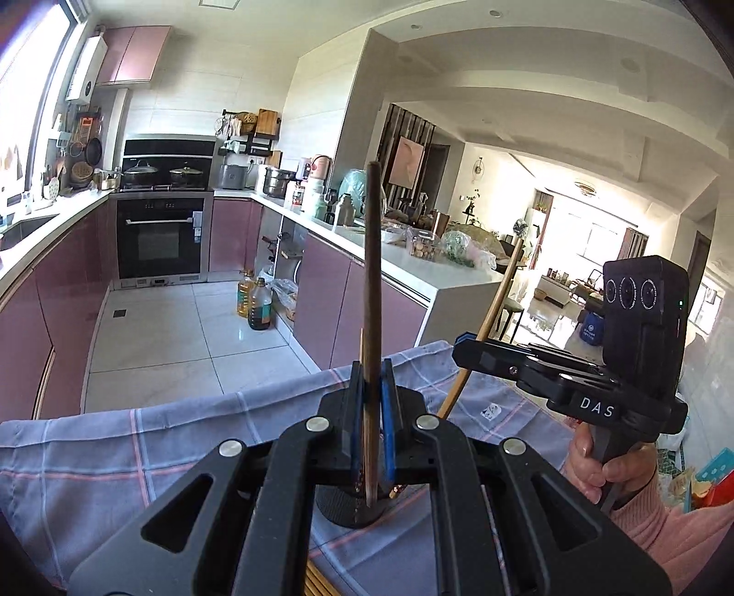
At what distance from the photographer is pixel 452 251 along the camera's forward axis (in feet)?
3.857

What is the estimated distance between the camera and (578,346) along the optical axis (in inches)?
111.93

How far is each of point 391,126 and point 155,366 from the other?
3.575m

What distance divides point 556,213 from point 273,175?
5.319 metres

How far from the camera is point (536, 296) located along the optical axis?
4.103m

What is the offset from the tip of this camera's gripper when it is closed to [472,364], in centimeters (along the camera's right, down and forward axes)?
(6.1, 0.5, 2.3)

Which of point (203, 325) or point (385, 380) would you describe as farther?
point (203, 325)

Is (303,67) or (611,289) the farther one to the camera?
(303,67)

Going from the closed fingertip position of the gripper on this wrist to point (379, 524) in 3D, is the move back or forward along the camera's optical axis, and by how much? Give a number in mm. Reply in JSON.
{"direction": "forward", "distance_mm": 112}

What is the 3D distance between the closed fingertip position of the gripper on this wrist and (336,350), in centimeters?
115.0

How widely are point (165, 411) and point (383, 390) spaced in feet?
1.161

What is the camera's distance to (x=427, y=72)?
6.914 ft

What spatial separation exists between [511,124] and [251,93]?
3.143 meters

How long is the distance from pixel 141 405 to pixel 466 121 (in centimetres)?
463.4

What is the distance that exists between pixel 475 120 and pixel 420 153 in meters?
0.978

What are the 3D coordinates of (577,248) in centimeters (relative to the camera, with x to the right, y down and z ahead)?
(403.1, -92.6, 429.9)

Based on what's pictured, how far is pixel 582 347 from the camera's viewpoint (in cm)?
281.0

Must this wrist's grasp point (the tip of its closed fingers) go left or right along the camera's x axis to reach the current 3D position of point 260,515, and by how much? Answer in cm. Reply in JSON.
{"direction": "left", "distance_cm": 2.3}

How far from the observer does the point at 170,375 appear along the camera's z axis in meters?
1.163

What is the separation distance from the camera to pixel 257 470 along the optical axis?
2.50 inches

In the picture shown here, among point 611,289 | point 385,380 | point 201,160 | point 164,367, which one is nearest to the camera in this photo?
point 385,380

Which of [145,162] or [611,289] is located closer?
[611,289]

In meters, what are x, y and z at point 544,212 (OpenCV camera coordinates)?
(3.613, -1.722, 4.806)

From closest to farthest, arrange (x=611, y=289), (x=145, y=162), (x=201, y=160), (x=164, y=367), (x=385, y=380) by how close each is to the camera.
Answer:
(x=385, y=380)
(x=611, y=289)
(x=164, y=367)
(x=145, y=162)
(x=201, y=160)

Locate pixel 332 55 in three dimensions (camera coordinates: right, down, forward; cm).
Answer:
(-28.6, -190.1, 160.3)

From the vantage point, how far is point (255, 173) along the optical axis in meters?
2.250

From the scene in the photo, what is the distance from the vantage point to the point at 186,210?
1768 mm
